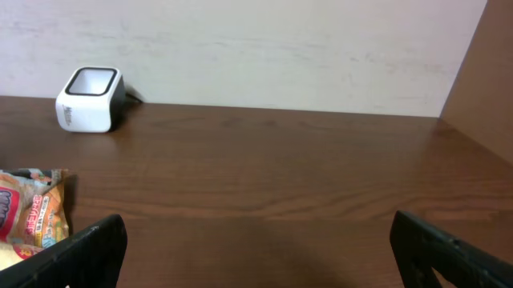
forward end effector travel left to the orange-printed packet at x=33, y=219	12.8 centimetres
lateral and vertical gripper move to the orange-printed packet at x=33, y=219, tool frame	22.0 centimetres to the left / 10.5 centimetres down
